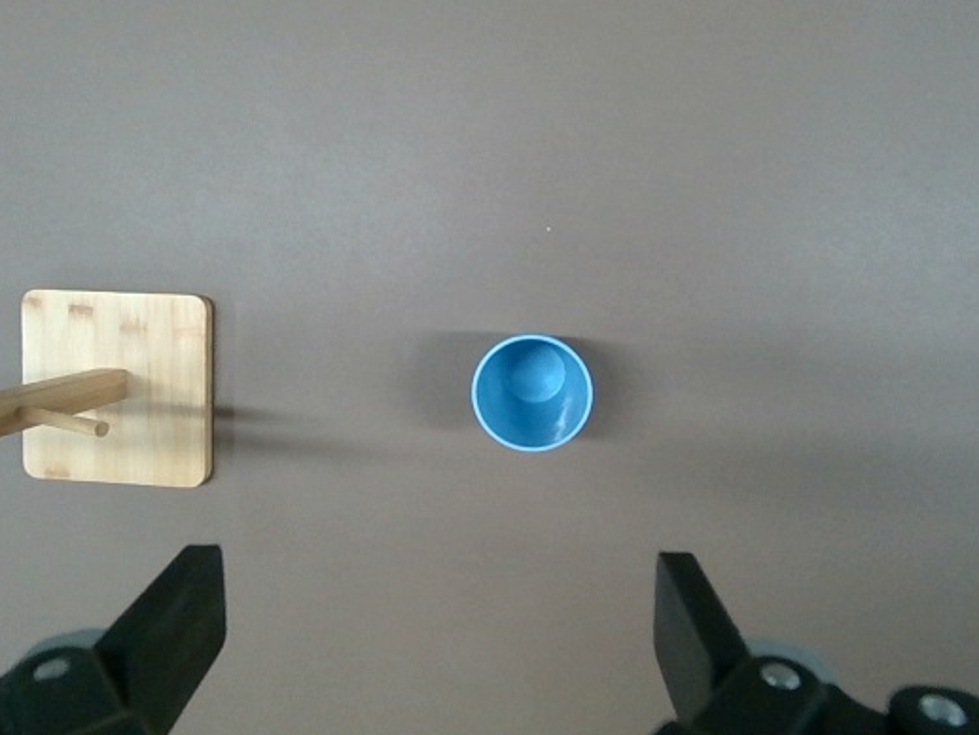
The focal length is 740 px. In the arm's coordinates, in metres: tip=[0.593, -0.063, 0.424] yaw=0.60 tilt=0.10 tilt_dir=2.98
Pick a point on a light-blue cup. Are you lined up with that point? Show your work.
Light-blue cup: pixel (533, 391)
Spot straight below the gripper: (515, 384)
Offset right in the picture ~ 0.013 m
Offset up in the picture ~ -0.005 m
Picture right, in the arm's axes = (cos(yaw), sin(yaw)) = (cos(0.60), sin(0.60)) = (0.825, 0.565)
Picture up, in the arm's axes = (-sin(yaw), cos(yaw)) = (-0.565, 0.825)
Move = offset right * picture right + offset up * picture up = 0.013 * (0.825, 0.565) + (-0.005) * (-0.565, 0.825) = (0.014, 0.003) m
New position = tip + move = (0.593, -0.063) + (0.014, 0.003) = (0.607, -0.060) m
Distance to move = sqrt(0.014**2 + 0.003**2) = 0.014 m
Lined up (within 0.02 m)? 0.014 < 0.02, so yes
